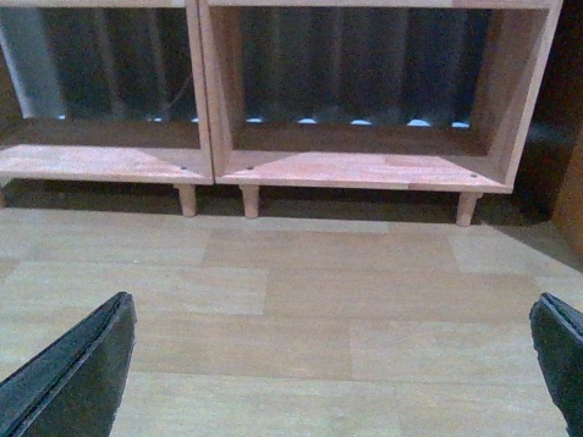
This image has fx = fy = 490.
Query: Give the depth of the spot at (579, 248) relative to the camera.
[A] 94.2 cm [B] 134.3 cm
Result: [A] 94.2 cm
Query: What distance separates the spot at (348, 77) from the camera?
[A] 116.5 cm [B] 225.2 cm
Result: [A] 116.5 cm
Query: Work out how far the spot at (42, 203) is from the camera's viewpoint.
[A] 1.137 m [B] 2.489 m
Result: [A] 1.137 m
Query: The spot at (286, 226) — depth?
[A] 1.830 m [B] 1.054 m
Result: [B] 1.054 m
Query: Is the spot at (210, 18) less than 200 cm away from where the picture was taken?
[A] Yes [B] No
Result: [A] Yes
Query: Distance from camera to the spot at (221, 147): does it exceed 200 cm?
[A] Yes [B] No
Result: [B] No
